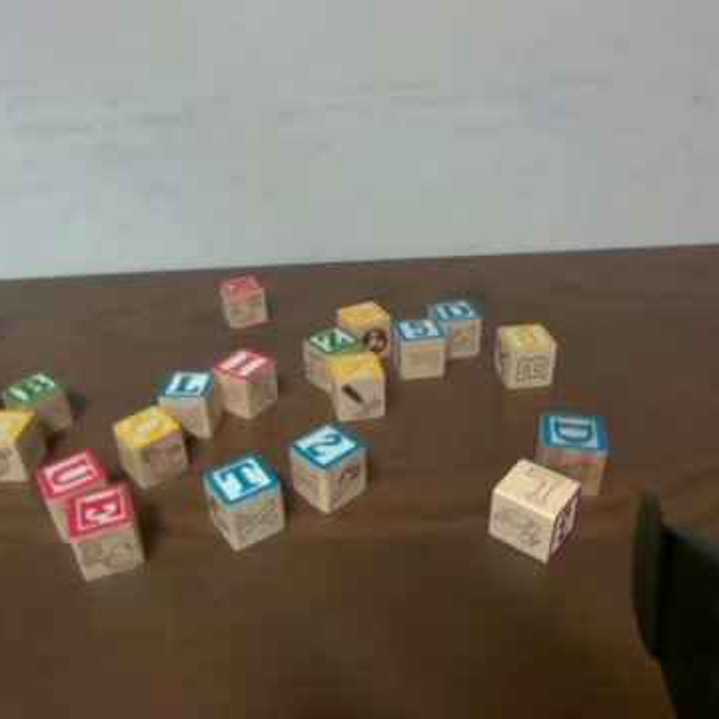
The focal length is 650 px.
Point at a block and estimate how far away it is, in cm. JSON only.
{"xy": [240, 486], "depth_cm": 31.7}
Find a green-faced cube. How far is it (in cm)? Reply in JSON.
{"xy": [334, 342], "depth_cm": 42.9}
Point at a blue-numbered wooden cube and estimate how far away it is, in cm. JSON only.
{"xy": [574, 432], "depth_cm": 33.5}
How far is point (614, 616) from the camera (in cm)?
27.6
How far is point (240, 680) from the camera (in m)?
0.264
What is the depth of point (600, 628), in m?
0.272
